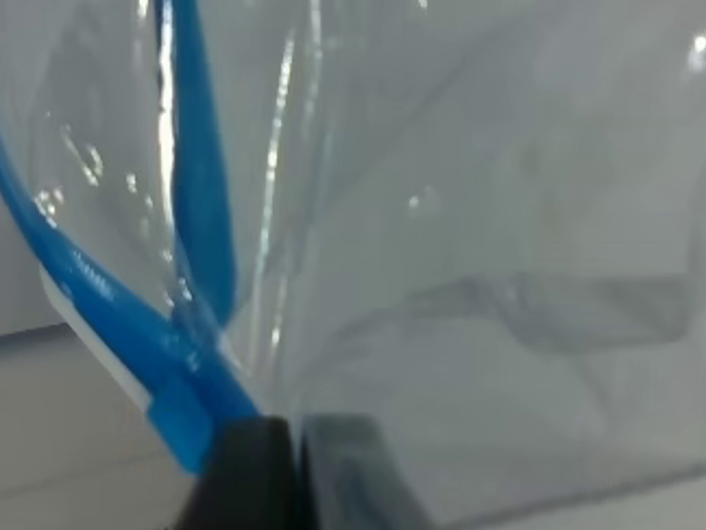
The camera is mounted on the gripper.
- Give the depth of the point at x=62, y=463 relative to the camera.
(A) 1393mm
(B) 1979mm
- (A)
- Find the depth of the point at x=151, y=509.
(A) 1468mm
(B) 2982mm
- (A)
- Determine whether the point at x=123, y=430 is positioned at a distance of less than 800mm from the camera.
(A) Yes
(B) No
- (B)
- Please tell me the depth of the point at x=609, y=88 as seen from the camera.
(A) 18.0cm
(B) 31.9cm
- (B)
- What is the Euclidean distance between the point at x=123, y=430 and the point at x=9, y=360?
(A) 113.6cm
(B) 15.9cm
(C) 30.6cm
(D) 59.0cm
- (B)
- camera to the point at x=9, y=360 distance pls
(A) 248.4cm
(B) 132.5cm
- (B)
